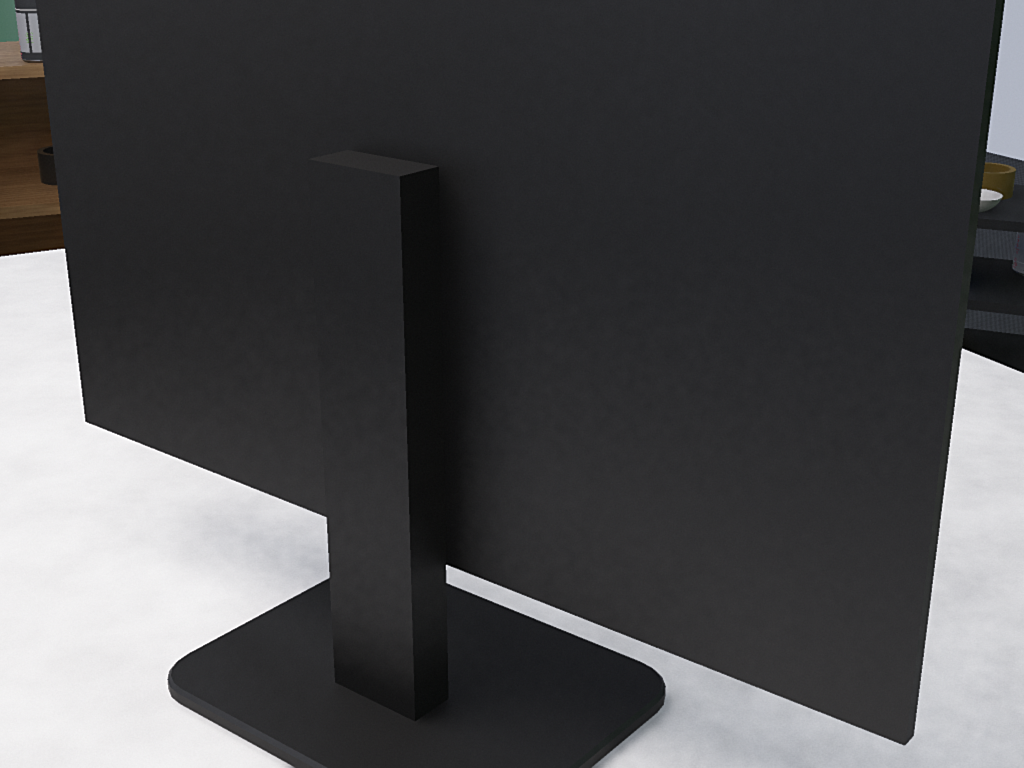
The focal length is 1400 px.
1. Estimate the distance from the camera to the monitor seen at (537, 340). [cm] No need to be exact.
60 centimeters
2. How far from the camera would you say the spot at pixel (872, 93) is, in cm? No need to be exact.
48 centimeters
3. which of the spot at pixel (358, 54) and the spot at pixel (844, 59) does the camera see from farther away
the spot at pixel (358, 54)
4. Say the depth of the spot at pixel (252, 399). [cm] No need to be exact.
74 centimeters
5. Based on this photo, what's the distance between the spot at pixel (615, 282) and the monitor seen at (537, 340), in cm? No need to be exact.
5 centimeters
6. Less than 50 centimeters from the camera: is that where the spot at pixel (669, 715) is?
no
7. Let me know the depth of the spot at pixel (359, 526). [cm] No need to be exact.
67 centimeters
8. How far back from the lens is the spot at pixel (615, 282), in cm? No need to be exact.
57 centimeters
